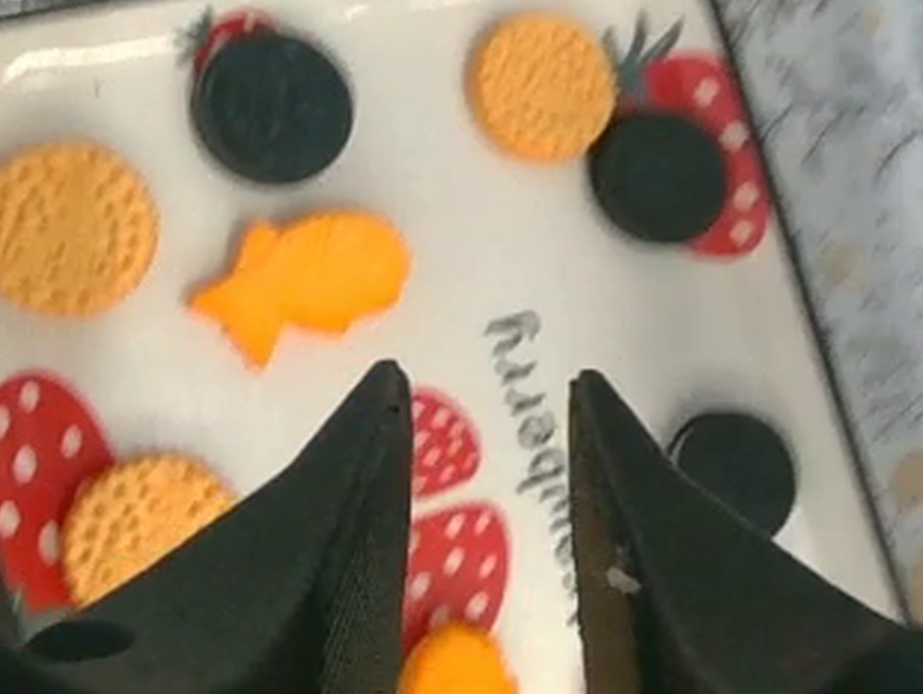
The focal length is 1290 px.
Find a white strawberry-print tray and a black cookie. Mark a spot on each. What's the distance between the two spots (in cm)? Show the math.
White strawberry-print tray: pixel (546, 302), depth: about 40.5 cm
Black cookie: pixel (272, 111), depth: about 37.1 cm
Difference across the image: about 9.8 cm
Depth difference = 40.5 - 37.1 = 3.4 cm
Total distance = sqrt(difference across the image^2 + depth difference^2) = sqrt(9.8^2 + 3.4^2) = 10.4 cm
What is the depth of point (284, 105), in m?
0.373
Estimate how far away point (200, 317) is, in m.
0.361
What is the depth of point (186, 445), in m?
0.354
